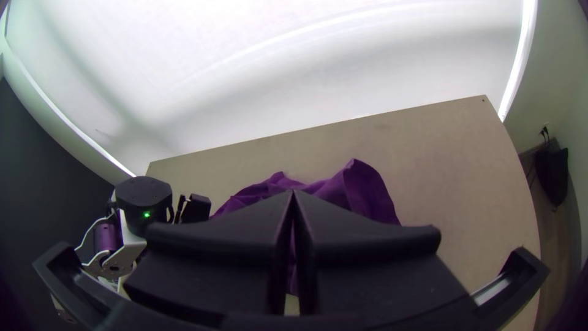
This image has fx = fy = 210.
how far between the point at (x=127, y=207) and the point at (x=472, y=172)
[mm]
545 mm
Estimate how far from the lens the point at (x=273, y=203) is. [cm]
It's 7.7 cm away.
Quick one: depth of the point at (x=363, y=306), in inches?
That's 1.1 in.
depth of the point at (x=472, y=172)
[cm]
Roughly 29.7 cm.
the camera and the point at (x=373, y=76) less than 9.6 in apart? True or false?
false
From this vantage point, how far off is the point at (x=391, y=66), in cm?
Somewhere near 43.3 cm.
